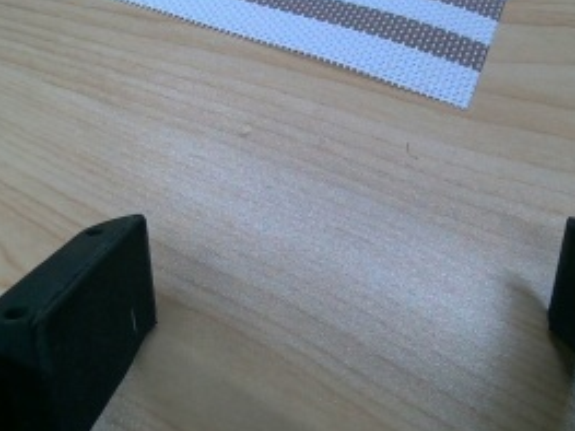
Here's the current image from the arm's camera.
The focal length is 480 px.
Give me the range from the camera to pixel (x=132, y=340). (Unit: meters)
0.081 meters
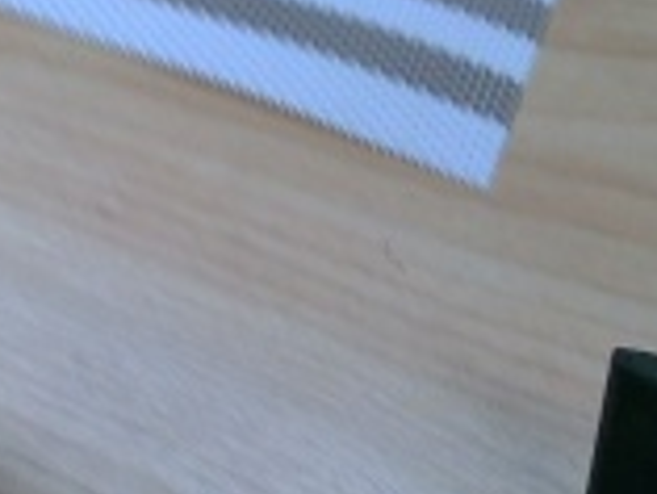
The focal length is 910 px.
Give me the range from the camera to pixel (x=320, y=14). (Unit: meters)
0.168 meters
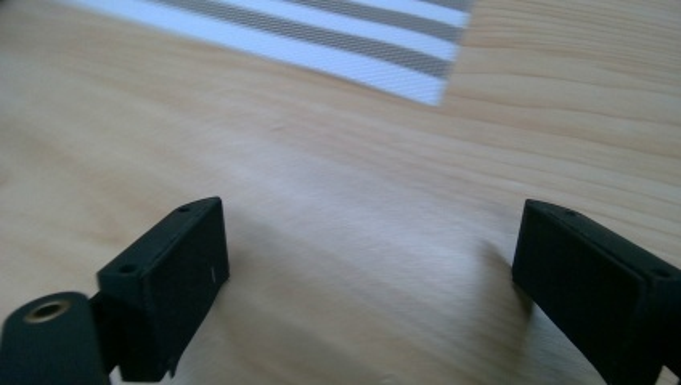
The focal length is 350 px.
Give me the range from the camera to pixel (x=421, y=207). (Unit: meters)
0.112 meters
